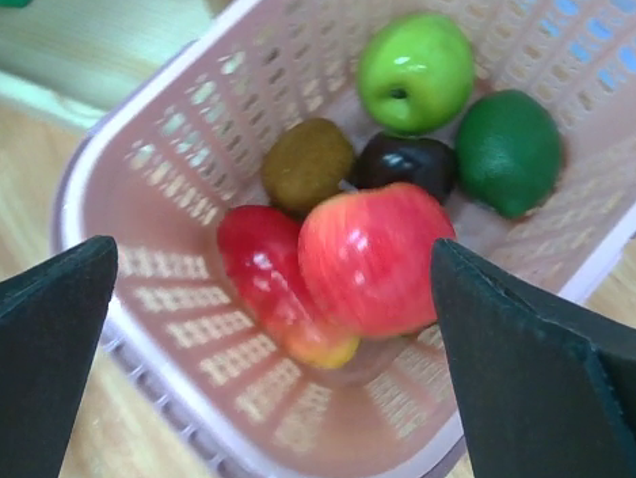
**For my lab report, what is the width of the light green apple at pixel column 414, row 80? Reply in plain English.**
Looks like 80 mm.

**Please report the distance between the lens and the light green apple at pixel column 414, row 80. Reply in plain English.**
The camera is 337 mm from the light green apple at pixel column 414, row 80.

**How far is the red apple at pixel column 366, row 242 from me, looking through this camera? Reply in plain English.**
It's 255 mm away.

